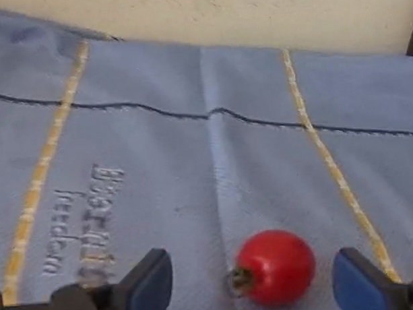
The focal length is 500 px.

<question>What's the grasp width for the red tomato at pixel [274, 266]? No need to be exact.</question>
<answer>~3 cm</answer>
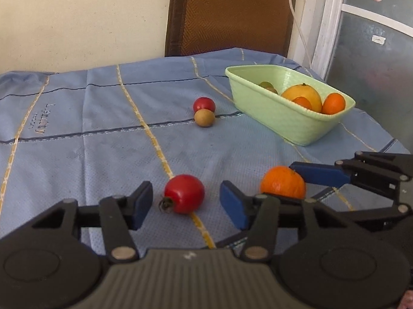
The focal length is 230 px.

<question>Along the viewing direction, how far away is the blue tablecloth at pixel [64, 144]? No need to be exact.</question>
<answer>~21 cm</answer>
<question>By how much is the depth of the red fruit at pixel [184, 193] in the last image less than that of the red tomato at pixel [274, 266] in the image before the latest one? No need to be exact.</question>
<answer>3 cm</answer>
